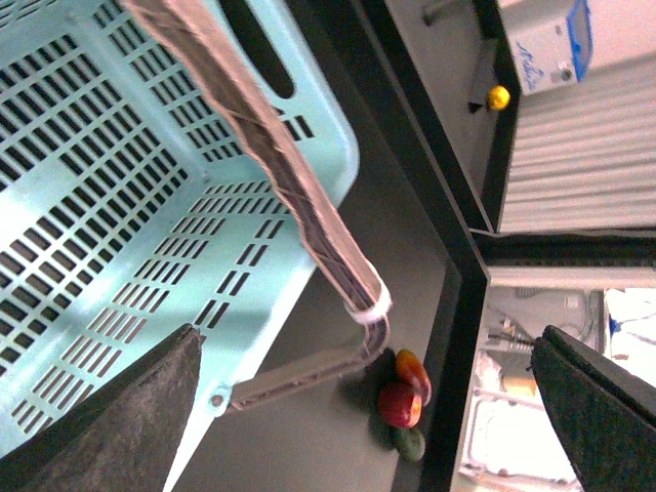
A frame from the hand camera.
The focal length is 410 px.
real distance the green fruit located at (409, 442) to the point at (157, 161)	66.3 centimetres.
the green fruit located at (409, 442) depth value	77.4 centimetres.
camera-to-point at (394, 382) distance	77.4 centimetres.
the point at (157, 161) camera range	43.6 centimetres.
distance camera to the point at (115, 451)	6.7 centimetres.
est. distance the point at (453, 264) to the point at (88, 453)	107.6 centimetres.
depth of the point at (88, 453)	6.1 centimetres.
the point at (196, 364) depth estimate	9.8 centimetres.
